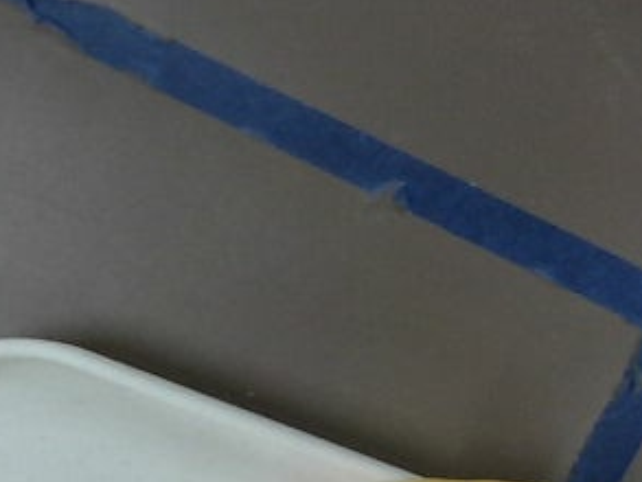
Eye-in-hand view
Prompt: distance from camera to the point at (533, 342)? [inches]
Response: 7.7 inches

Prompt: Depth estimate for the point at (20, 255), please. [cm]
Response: 19.8 centimetres

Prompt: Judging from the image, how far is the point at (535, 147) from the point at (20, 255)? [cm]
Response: 10.2 centimetres

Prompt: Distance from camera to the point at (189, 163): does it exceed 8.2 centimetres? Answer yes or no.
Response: yes

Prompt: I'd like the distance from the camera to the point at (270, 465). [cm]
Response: 19.6 centimetres

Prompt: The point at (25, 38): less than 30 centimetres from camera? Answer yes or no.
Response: yes

